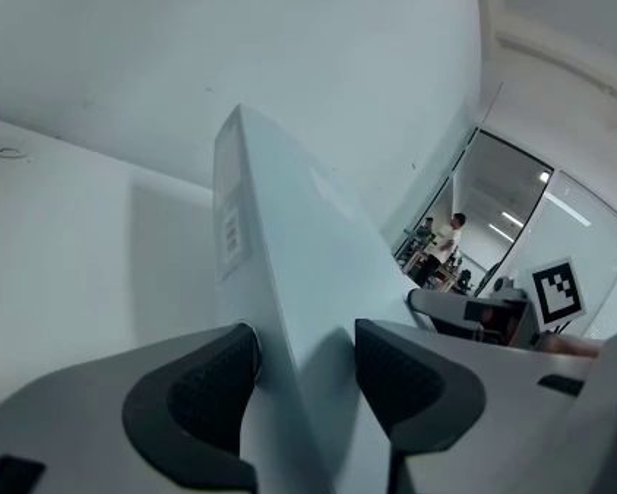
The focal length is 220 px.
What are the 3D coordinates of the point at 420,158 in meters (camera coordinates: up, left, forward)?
(0.547, -0.712, 1.235)

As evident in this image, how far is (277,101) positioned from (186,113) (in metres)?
0.23

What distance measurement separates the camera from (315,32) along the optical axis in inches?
15.80

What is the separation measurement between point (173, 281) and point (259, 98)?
0.45 m

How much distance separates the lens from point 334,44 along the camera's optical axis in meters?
0.45

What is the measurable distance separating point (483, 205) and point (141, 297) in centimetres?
552.6

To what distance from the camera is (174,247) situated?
307 millimetres

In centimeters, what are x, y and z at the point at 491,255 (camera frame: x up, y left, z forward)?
(-26.3, -387.9, 392.1)

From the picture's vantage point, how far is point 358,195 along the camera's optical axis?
1037mm

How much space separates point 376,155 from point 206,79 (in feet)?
2.53

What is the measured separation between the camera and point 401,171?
117.7 centimetres

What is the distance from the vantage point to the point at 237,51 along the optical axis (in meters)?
0.35

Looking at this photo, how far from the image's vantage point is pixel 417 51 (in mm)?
634

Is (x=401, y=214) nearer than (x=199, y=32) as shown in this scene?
No

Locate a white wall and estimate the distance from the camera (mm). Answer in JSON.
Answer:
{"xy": [205, 25], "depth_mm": 273}

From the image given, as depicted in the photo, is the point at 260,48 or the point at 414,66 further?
the point at 414,66

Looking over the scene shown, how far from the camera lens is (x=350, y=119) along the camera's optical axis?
26.95 inches

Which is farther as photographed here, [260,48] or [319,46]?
[319,46]

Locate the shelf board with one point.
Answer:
(293, 246)
